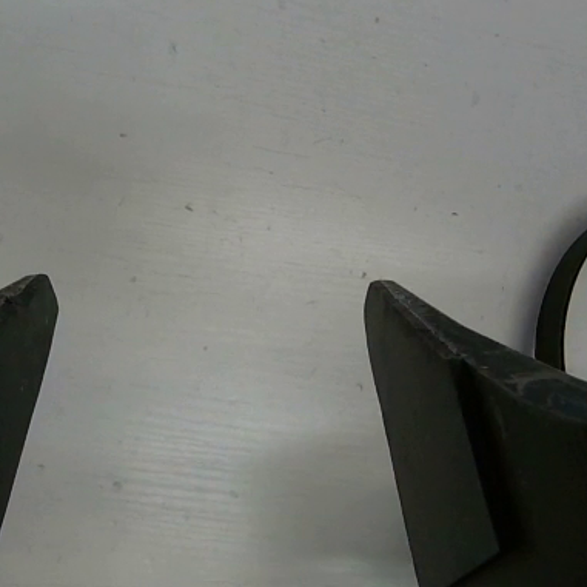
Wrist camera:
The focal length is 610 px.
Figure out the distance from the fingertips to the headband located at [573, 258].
25.1 cm
